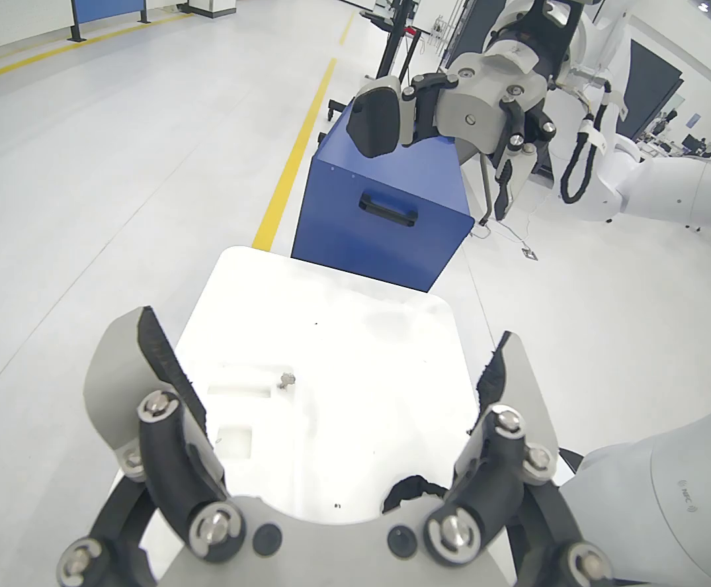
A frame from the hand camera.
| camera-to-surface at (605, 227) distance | 3.8 m |
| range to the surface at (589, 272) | 2.8 m |
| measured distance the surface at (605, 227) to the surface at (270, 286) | 4.5 m |
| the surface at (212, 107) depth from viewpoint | 2.7 m |
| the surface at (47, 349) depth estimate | 1.0 m |
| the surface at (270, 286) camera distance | 0.7 m |
